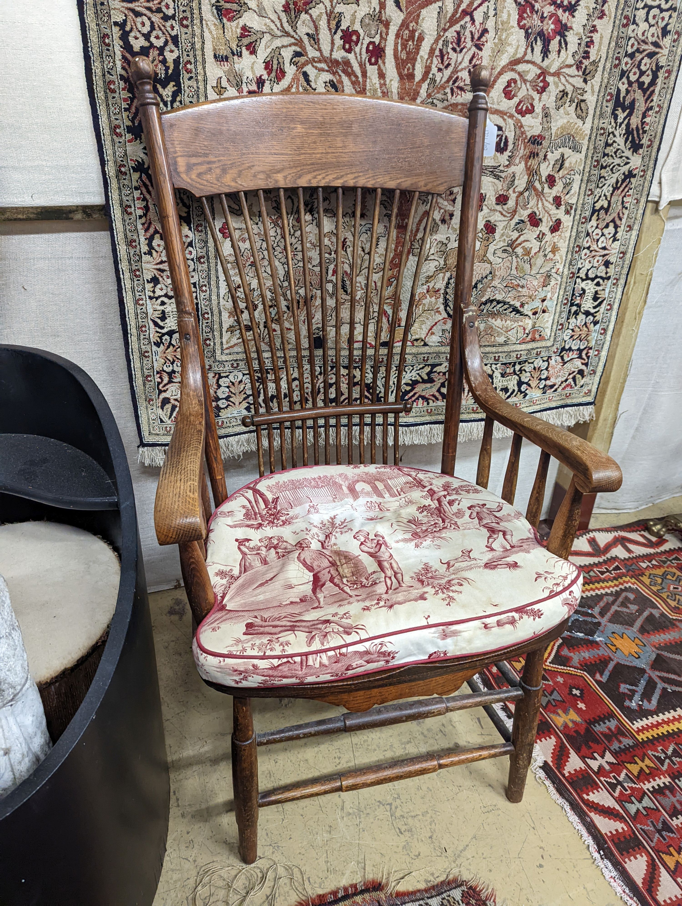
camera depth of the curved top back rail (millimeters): 960
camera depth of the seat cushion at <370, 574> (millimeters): 825
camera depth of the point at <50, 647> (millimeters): 768
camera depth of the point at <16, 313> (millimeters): 1065
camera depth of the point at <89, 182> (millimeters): 1003
